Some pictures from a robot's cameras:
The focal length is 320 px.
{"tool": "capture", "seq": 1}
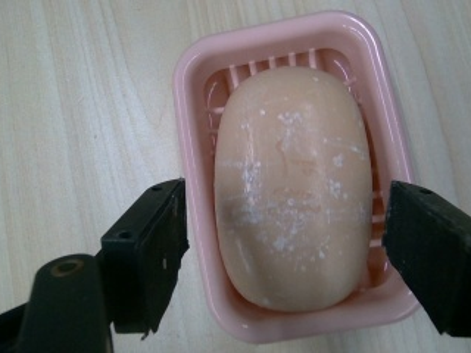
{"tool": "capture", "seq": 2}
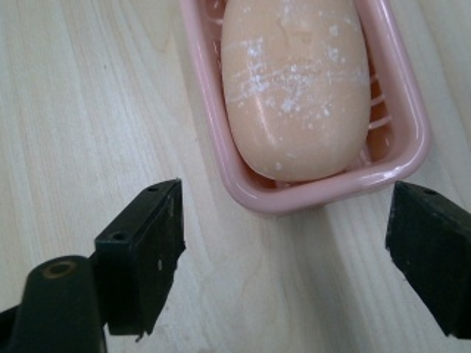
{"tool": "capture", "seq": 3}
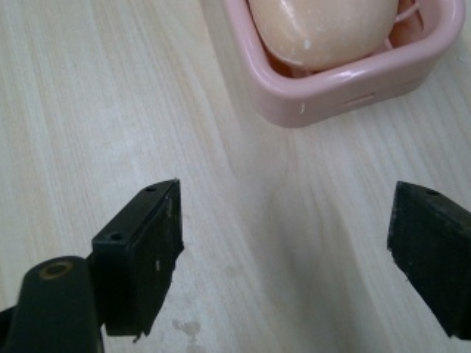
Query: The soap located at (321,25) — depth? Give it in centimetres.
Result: 11.2 cm
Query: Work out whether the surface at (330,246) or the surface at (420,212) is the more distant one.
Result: the surface at (330,246)
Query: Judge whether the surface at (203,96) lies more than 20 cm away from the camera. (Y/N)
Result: N
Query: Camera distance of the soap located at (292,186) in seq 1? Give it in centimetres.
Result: 10.9 cm
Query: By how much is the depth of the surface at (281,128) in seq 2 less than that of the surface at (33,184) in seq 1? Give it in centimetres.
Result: 5.6 cm
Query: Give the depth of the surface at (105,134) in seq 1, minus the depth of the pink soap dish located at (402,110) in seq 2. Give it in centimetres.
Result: 4.5 cm
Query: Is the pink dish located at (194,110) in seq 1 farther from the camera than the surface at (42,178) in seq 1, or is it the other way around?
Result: the surface at (42,178) in seq 1
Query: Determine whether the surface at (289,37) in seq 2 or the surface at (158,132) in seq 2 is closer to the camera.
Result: the surface at (289,37) in seq 2
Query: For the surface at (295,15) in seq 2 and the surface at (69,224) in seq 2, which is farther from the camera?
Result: the surface at (69,224) in seq 2
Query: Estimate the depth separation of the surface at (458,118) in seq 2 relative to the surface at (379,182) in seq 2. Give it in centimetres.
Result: 2.9 cm
